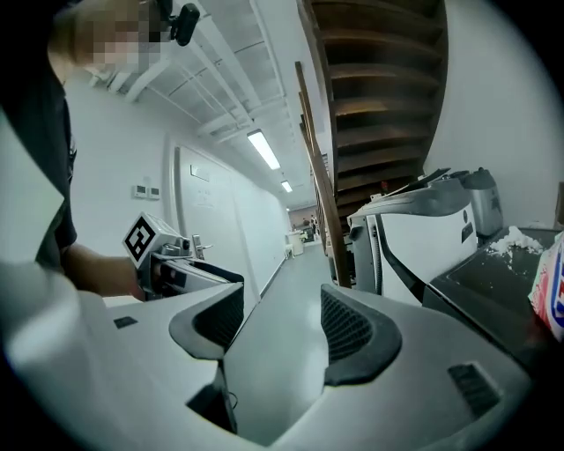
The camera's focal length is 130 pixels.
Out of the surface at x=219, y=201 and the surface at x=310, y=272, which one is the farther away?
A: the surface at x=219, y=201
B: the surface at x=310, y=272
B: the surface at x=310, y=272

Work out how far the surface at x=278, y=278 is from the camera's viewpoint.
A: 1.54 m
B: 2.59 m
B: 2.59 m

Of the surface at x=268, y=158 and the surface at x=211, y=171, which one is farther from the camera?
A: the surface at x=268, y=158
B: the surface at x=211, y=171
A: the surface at x=268, y=158

